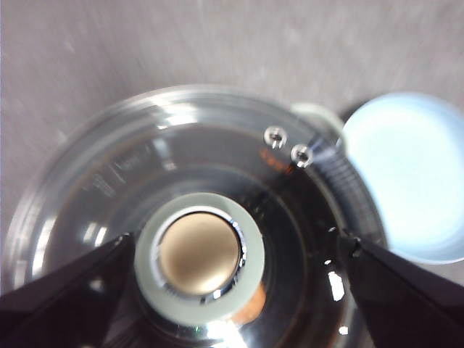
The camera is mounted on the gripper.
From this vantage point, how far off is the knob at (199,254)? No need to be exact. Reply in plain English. From the lens, the knob at (199,254) is about 16 centimetres away.
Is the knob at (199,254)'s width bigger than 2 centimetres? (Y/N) Y
